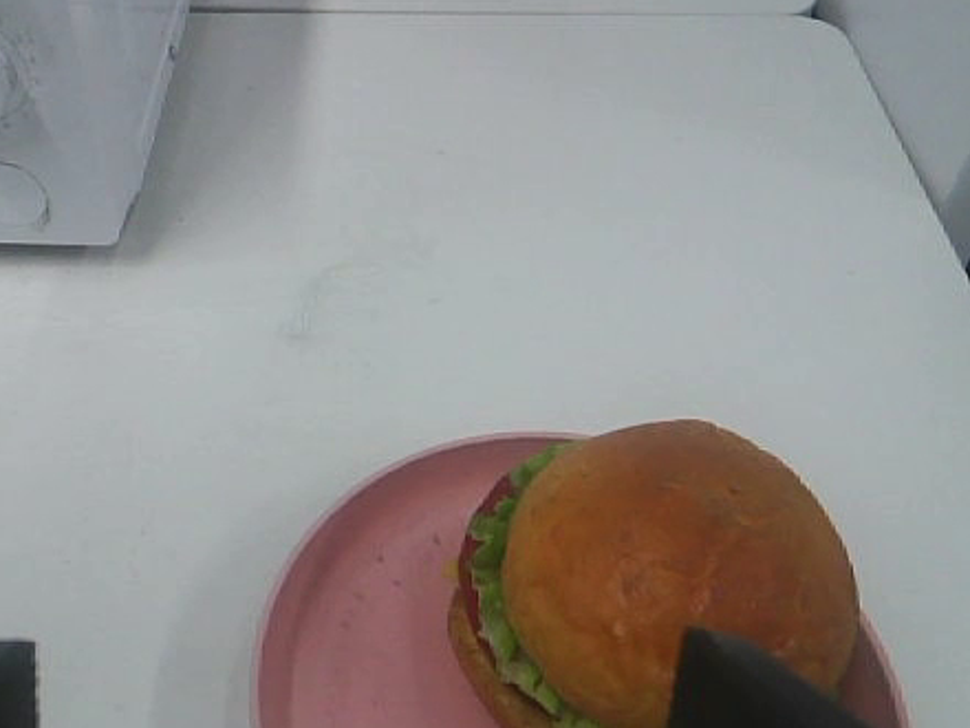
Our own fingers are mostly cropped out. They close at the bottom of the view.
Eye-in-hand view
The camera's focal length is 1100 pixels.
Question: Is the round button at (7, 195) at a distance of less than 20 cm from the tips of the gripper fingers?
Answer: No.

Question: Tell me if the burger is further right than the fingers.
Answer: Yes.

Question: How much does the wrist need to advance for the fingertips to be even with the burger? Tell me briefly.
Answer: 17.2 cm more.

